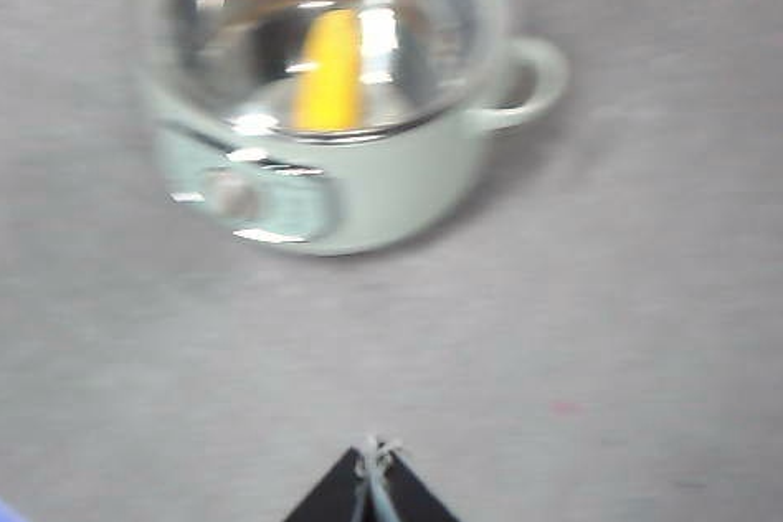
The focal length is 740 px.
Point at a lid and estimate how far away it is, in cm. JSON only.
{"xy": [321, 33], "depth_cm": 54.7}
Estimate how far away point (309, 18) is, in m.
0.557
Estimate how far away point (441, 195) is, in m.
0.501
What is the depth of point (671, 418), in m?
0.497
